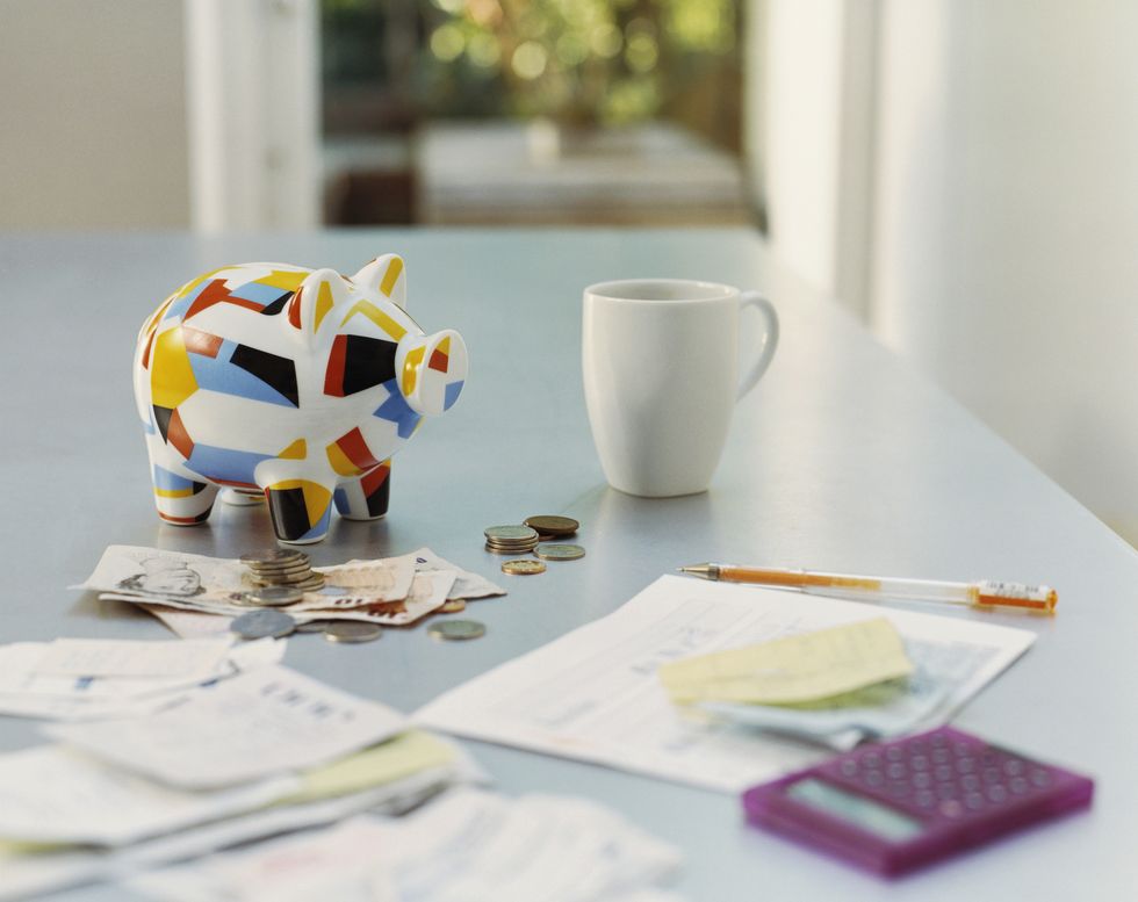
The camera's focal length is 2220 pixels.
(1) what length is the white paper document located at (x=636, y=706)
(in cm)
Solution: 21.3 centimetres
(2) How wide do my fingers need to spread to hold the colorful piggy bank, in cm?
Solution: 11.3 centimetres
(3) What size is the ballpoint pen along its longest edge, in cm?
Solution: 14.5 centimetres
